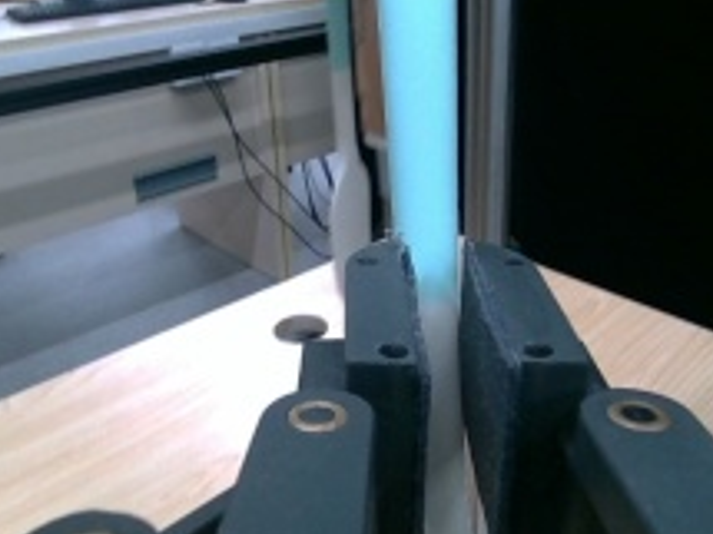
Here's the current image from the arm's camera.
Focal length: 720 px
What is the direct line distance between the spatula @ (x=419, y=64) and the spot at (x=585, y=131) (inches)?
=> roughly 51.3 inches
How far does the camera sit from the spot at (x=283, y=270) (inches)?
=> roughly 77.3 inches
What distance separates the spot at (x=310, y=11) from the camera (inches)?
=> roughly 64.9 inches
